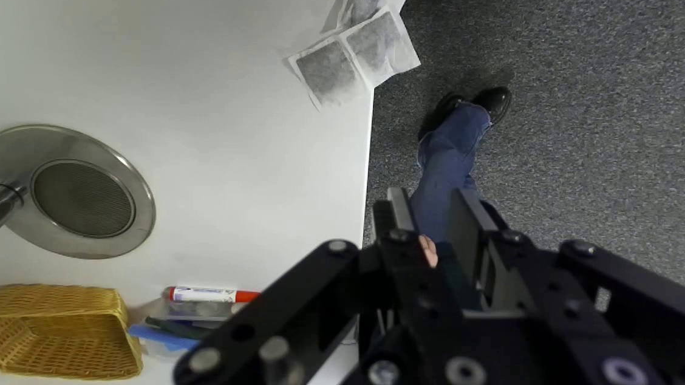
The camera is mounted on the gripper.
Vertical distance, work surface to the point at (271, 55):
0mm
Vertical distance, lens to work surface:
473mm
